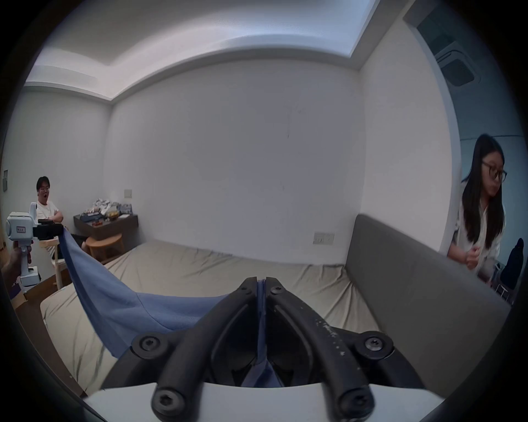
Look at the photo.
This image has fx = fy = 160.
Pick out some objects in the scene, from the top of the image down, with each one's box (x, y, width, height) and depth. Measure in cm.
1. white wall socket: [313, 232, 22, 13]; 124.8 cm
2. bed with beige sheet: [40, 240, 338, 155]; 98.0 cm

